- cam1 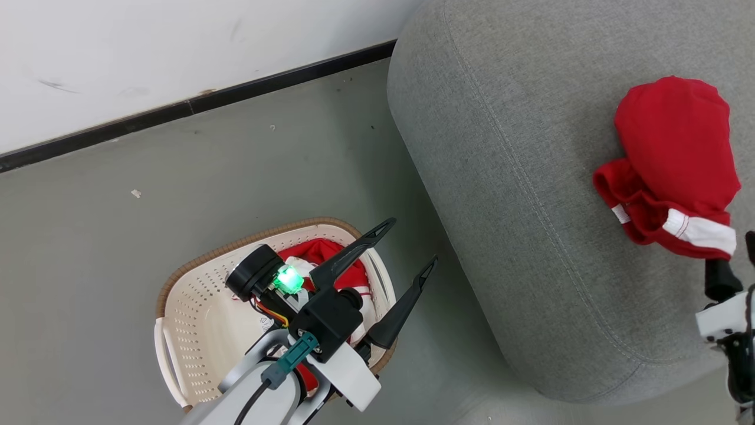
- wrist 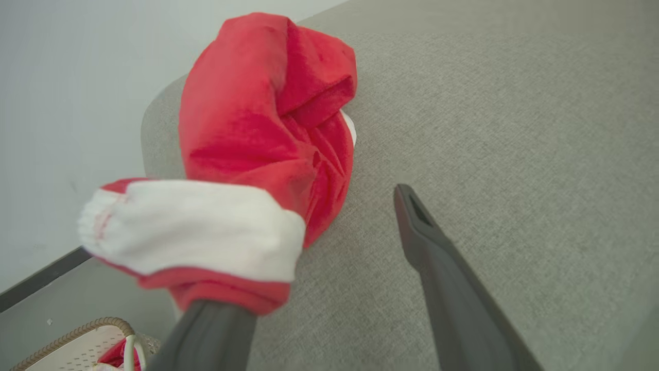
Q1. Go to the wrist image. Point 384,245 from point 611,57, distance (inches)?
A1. 10.5

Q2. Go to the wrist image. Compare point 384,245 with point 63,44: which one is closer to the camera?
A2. point 384,245

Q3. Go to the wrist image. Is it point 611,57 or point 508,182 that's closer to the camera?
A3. point 508,182

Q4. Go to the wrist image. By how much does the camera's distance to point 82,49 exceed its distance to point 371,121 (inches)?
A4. 6.4

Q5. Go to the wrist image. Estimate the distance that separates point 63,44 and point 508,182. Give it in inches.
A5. 23.4

